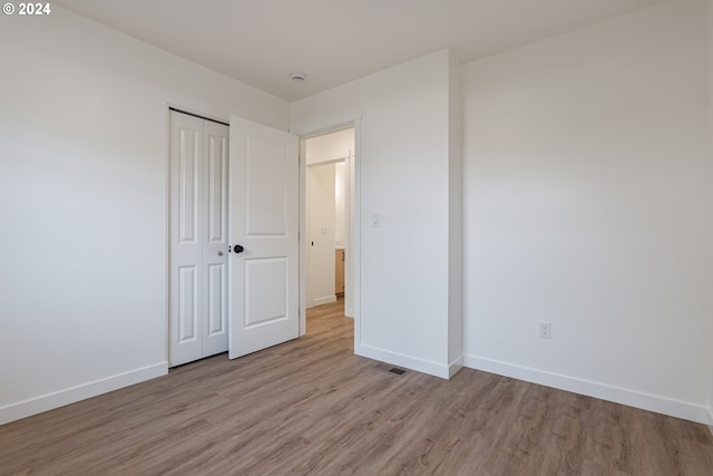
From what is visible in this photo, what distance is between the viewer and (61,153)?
213 centimetres

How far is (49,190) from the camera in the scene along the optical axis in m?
2.09

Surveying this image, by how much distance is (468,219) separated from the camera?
110 inches

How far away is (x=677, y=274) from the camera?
2.04 meters

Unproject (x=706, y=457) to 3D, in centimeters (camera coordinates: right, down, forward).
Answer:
(167, 105, 167)

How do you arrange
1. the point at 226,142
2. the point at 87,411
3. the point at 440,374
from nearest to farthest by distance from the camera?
the point at 87,411 → the point at 440,374 → the point at 226,142

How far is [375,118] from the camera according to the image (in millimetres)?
2979

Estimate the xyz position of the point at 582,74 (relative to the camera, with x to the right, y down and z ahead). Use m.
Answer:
(1.50, -1.09, 2.33)

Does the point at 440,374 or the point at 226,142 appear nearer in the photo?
the point at 440,374

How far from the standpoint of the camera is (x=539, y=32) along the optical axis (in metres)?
2.38

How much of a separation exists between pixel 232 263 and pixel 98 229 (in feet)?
3.13

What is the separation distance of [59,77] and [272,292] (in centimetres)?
213

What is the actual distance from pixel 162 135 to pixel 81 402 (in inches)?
73.1

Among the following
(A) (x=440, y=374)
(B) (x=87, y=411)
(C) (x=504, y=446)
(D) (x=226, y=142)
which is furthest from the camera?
(D) (x=226, y=142)

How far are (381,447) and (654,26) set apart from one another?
2.89 m

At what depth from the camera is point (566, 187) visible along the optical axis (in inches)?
93.8

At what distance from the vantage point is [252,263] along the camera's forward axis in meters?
3.10

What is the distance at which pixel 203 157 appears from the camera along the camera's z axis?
293 cm

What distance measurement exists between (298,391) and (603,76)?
9.44ft

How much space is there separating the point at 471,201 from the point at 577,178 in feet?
2.36

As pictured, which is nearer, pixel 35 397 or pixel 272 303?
pixel 35 397

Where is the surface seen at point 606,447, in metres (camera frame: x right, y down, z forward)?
(1.25, 1.05, 1.75)
